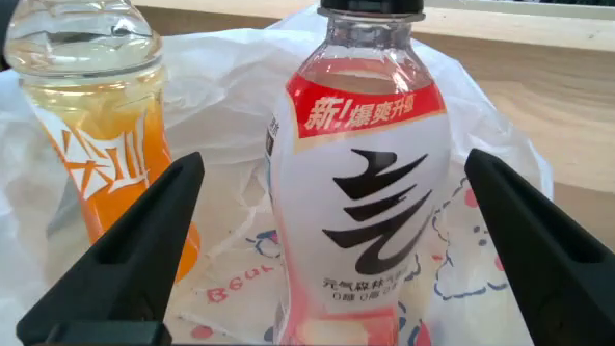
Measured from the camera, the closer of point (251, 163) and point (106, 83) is point (106, 83).
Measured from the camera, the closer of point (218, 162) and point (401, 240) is point (401, 240).
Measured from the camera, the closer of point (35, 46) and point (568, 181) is point (35, 46).
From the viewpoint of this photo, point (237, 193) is 13.2 inches away.
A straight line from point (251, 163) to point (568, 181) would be 13.7 inches long.
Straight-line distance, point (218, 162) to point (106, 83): 7.1 inches.
